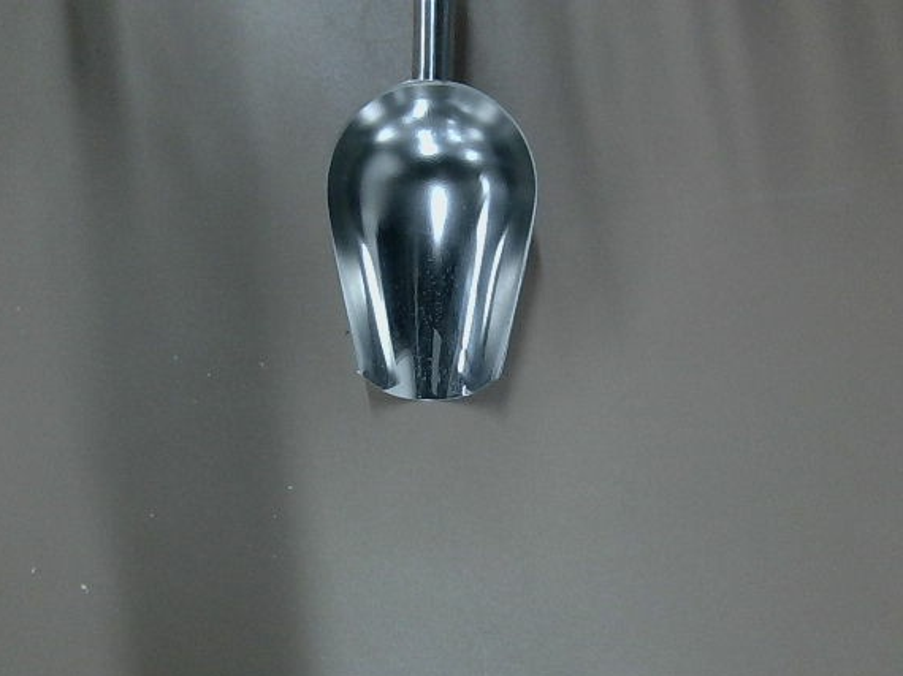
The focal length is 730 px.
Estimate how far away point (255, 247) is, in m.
0.370
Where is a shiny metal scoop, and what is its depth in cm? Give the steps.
Pixel: (433, 174)
Edges: (328, 199), (534, 199)
Span in the image = 534 - 328 = 206 px
Real span ≈ 9.4 cm
Distance = focal length * real span / span in the image = 730 * 9.4 / 206 = 33.3 cm
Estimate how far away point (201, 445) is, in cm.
36.7
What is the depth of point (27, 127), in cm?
36.8
